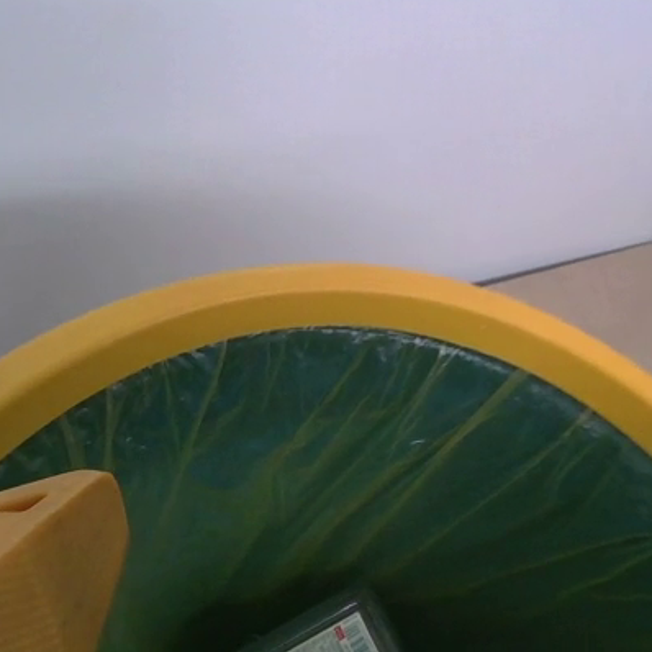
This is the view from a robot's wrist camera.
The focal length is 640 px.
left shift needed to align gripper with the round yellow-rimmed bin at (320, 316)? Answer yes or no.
Yes.
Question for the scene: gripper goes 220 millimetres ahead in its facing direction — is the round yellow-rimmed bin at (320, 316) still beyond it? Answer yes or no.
No.
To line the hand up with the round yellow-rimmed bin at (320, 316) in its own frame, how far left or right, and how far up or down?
27 millimetres to the left; 39 millimetres down.
